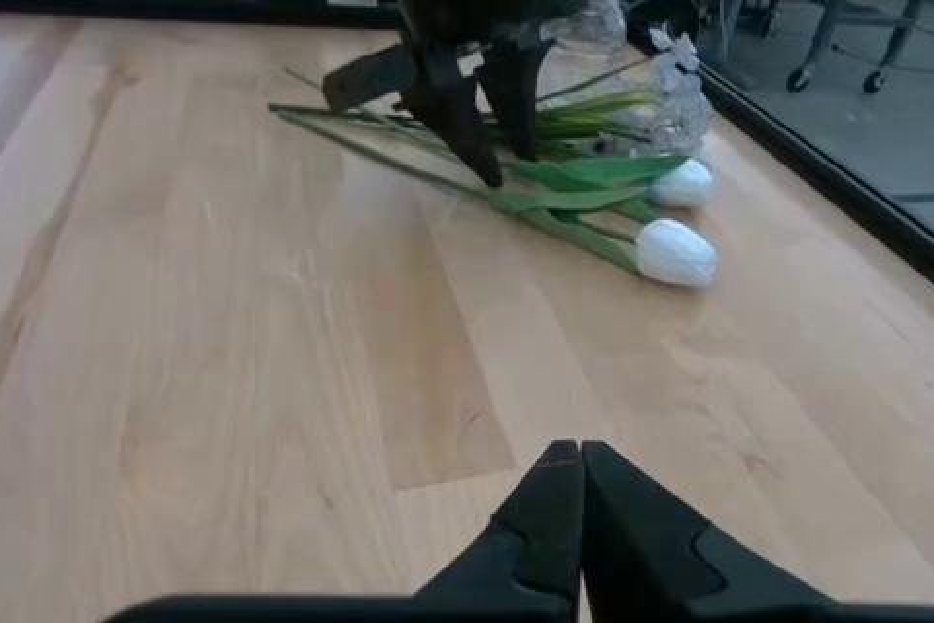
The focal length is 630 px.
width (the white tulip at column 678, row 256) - 4.4 cm
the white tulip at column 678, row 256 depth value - 33.5 cm
